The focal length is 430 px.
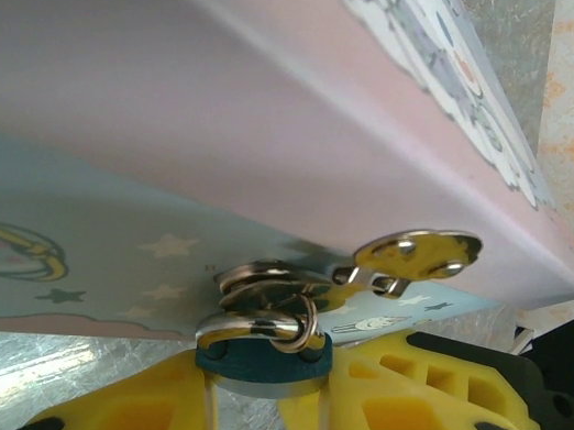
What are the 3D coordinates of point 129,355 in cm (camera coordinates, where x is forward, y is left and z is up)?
(16.4, 6.1, -5.5)

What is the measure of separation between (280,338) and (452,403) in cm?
2.9

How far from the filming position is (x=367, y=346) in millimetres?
133

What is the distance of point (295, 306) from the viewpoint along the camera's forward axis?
0.072m

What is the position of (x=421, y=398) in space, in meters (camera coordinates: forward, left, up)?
(0.072, -0.022, -0.030)

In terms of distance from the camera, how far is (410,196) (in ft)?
0.179

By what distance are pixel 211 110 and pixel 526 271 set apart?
76 mm

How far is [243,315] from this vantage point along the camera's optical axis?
0.070m

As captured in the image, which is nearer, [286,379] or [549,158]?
[286,379]

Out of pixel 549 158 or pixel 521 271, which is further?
pixel 549 158

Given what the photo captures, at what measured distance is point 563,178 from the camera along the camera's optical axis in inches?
21.80

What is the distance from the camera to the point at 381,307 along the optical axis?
0.097 meters

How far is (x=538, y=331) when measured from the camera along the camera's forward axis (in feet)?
1.942

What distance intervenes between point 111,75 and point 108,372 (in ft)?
0.503

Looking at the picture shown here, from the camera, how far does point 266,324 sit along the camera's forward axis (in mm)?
69

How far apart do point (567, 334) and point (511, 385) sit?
0.038 metres

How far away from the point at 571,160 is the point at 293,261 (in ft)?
1.953

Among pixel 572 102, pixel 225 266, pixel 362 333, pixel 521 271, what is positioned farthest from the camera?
pixel 572 102

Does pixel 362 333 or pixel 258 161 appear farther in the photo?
pixel 362 333

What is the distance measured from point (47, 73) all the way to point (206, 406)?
6.2 cm

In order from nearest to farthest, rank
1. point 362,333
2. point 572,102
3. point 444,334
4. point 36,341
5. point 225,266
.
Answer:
point 225,266 < point 362,333 < point 36,341 < point 444,334 < point 572,102

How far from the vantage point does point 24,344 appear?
0.135 m

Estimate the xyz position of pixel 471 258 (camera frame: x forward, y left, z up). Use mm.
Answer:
(72, -30, -7)
